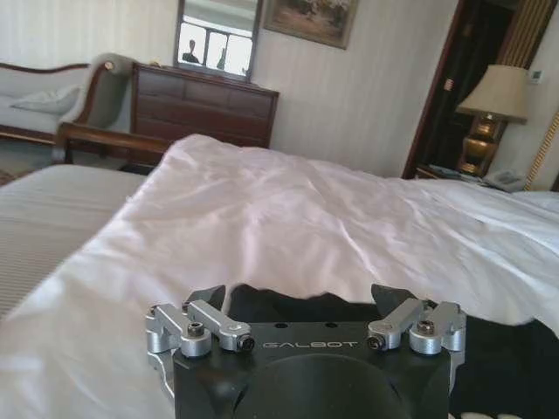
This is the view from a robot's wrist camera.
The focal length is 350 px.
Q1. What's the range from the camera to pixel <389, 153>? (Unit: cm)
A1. around 344.1 cm

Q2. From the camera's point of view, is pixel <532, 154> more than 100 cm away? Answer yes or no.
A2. yes

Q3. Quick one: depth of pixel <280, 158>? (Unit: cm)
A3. around 130.6 cm

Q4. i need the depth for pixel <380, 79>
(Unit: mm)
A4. around 3182 mm

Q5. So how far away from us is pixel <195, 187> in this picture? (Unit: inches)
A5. around 30.9 in

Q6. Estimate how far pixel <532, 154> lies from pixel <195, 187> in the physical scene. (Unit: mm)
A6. around 2204 mm

